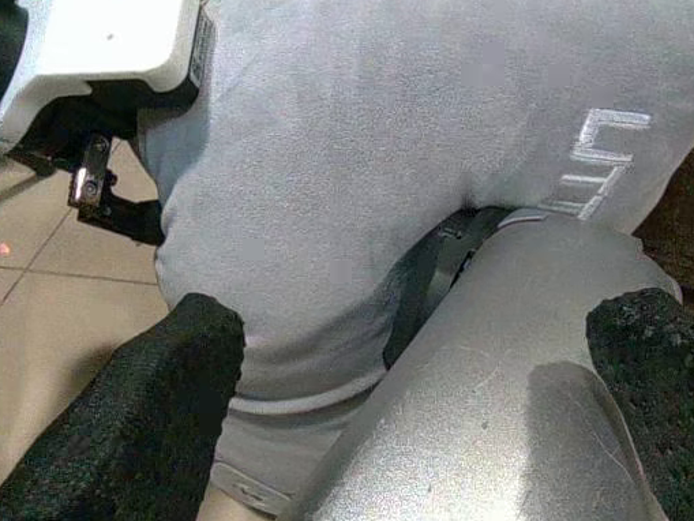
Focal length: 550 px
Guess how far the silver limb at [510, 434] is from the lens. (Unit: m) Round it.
0.10 meters

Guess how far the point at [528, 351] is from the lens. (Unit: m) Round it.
0.12 meters

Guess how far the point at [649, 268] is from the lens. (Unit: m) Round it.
0.18 meters

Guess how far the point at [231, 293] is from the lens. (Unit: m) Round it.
0.24 meters

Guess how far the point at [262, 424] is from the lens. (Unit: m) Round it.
0.30 meters

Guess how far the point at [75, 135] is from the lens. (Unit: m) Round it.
0.23 meters

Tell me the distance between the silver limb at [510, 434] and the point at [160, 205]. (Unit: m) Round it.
0.20 meters

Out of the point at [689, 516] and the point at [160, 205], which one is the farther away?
the point at [160, 205]

